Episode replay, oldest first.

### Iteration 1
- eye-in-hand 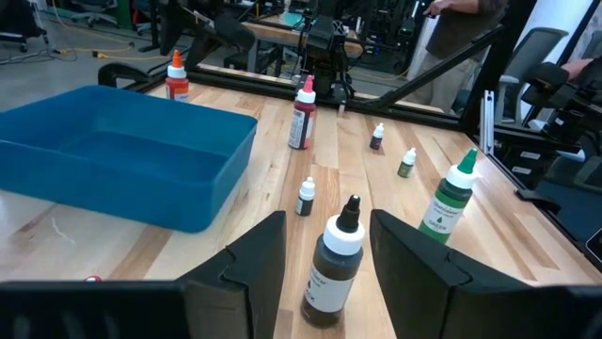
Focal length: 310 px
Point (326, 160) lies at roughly 20 inches from the camera.

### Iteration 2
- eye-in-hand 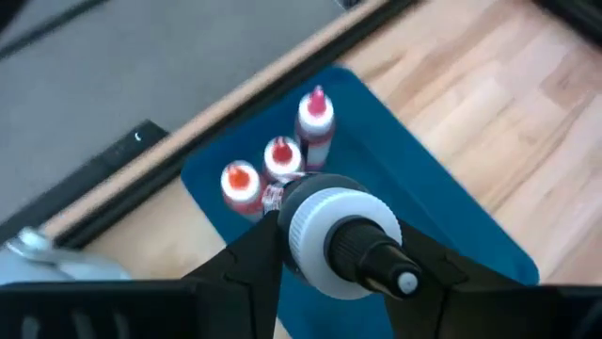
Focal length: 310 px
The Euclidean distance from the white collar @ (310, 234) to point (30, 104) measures 66 inches.
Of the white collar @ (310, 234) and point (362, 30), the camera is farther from point (362, 30).

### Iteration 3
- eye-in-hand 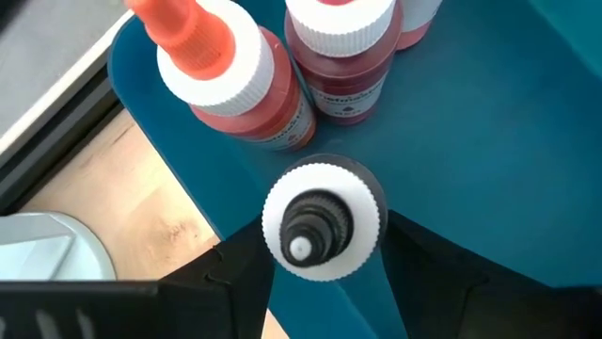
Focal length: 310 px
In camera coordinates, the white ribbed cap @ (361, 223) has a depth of 3 inches.
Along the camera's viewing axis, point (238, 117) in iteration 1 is 17 inches out.
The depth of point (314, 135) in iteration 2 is 10 inches.
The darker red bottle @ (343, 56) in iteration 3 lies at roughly 3 inches from the camera.
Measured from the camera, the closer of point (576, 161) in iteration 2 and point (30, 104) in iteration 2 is point (576, 161) in iteration 2.
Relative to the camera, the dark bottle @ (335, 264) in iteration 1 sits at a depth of 8 inches.
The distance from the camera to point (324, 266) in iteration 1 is 9 inches.
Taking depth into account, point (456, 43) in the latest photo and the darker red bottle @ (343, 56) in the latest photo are 4 inches apart.
